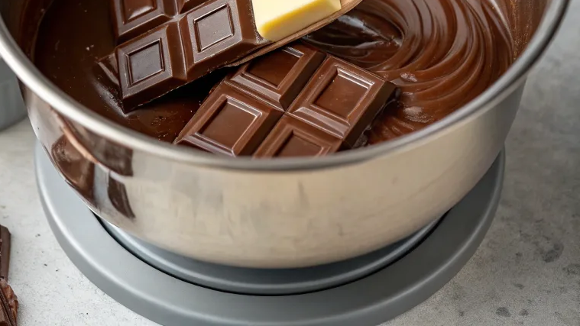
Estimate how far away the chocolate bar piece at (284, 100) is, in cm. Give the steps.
Edges: (175, 142), (394, 87)
Actual size ≈ 6.8 cm
Apparent size = √((394 − 175)² + (142 − 87)²) = 226 px
Focal length ≈ 1480 px
Depth = focal length × actual size ÷ apparent size = 1480 × 6.8 ÷ 226 = 44.5 cm
